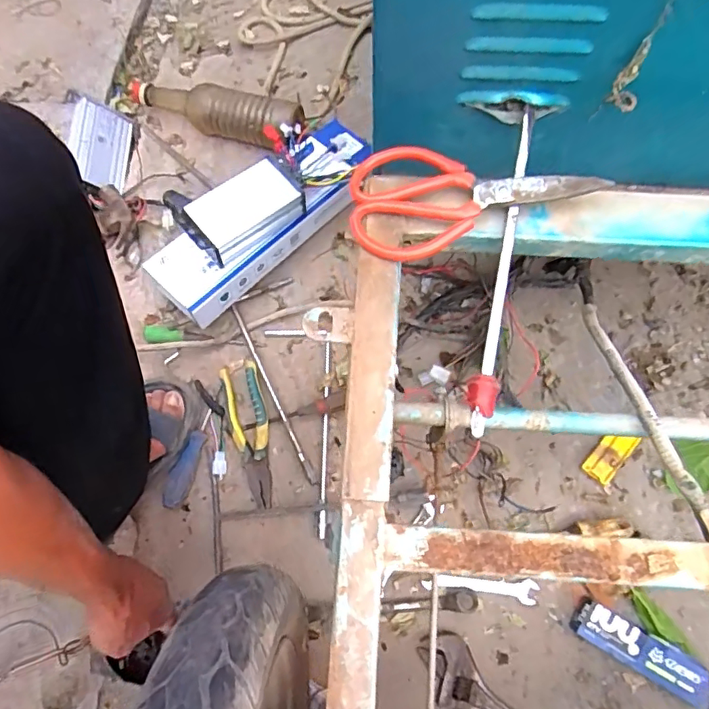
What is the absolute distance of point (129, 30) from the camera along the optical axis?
1026mm

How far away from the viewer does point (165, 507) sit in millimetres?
708

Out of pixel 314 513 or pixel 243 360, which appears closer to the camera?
pixel 314 513

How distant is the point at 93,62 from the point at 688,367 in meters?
1.154

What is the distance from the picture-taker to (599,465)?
27.42 inches

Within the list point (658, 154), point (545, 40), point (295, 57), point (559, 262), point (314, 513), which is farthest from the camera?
point (295, 57)

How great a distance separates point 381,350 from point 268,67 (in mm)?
770

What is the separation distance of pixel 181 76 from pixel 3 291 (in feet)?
2.681

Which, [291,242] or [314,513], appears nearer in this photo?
[314,513]

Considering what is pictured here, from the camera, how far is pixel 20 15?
103.8cm

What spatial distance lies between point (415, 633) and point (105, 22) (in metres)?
1.182

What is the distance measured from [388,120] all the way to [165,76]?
681 mm

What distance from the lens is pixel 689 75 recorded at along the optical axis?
41.2 cm

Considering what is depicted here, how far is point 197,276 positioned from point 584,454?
0.579 m

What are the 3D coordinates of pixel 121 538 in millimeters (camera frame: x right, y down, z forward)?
(-298, 235, 687)

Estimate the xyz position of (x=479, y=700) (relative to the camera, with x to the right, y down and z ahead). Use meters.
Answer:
(0.142, 0.395, 0.612)

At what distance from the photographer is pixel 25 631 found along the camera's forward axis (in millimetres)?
613

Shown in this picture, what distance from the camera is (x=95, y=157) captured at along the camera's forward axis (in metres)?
0.897

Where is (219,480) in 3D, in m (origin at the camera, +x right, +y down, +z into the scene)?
(-0.181, 0.169, 0.720)

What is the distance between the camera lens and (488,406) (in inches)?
16.39

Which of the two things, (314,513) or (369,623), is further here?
(314,513)

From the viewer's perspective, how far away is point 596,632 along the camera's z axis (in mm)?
618

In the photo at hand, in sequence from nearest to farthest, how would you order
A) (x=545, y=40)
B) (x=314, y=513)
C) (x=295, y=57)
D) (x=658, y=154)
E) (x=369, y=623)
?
(x=369, y=623)
(x=545, y=40)
(x=658, y=154)
(x=314, y=513)
(x=295, y=57)
